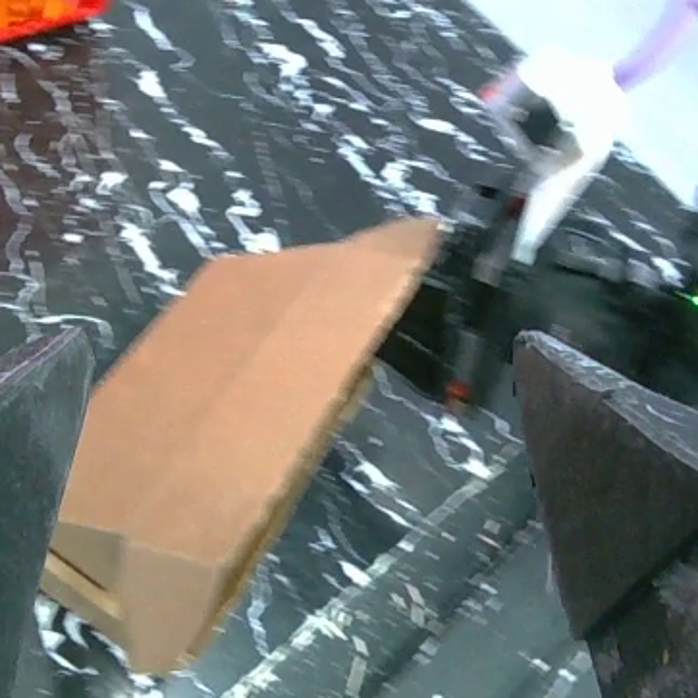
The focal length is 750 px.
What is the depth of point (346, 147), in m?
0.58
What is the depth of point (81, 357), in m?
0.15
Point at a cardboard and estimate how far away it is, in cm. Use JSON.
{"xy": [213, 421], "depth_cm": 28.3}
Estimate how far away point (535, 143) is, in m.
0.28
